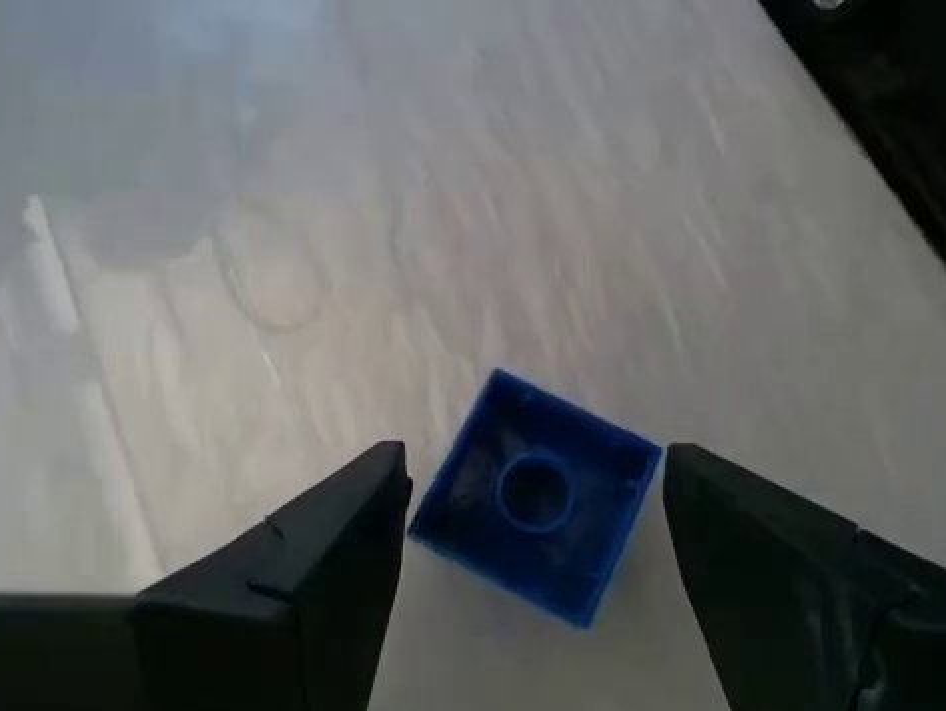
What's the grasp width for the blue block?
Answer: 32 mm.
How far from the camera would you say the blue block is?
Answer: 112 mm.
